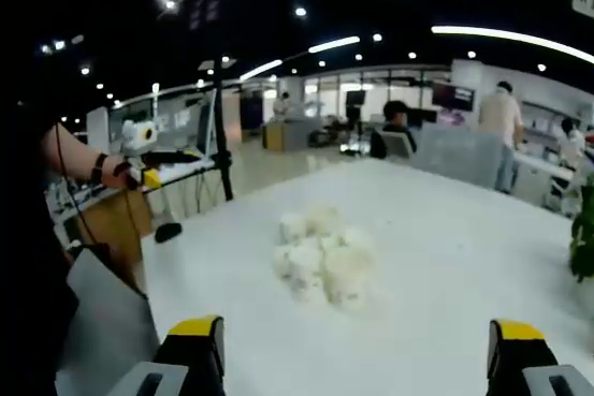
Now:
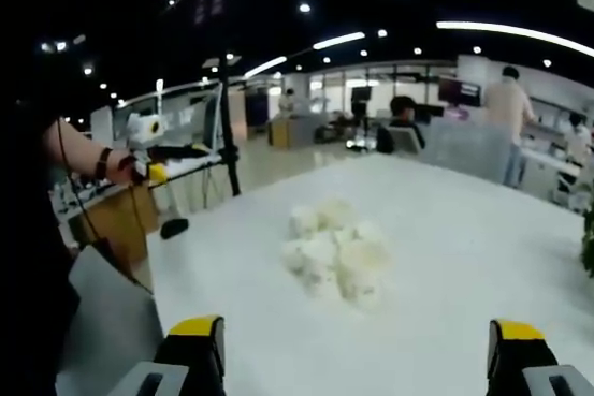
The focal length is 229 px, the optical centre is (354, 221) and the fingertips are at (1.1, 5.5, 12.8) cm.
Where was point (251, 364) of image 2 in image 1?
[246, 367]
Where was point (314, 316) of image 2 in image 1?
[305, 320]
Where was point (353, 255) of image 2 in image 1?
[339, 262]
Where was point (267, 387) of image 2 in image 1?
[259, 388]
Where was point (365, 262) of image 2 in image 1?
[350, 268]
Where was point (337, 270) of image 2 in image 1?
[323, 276]
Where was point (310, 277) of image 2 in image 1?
[297, 282]
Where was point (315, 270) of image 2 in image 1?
[301, 276]
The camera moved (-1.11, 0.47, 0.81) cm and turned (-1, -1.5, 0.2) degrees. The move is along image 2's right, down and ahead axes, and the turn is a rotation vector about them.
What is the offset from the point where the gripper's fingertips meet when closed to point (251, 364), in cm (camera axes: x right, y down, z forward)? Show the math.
Match in image 1: (246, 367)
Lens distortion: too large to triangulate
Estimated depth ≈ 23.2 cm
Right of the camera ≈ -13.3 cm
Down from the camera ≈ 18.6 cm
Offset = (right, down, depth) - fingertips = (-13.3, 18.6, 23.2) - (1.1, 5.5, 12.8) = (-14.4, 13.1, 10.4) cm
Between the fingers? no
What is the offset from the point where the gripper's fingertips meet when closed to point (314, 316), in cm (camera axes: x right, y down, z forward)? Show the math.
Match in image 1: (305, 320)
Lens distortion: small
Without the rotation = (305, 320) rotated by (1, 1.5, -0.2) degrees = (312, 315)
Disparity in x = 312 - 314 = -2 px, too small to triangulate
Estimated depth ≈ 31.6 cm
Right of the camera ≈ -6.0 cm
Down from the camera ≈ 14.1 cm
Offset = (right, down, depth) - fingertips = (-6.0, 14.1, 31.6) - (1.1, 5.5, 12.8) = (-7.1, 8.6, 18.8) cm
Between the fingers? no
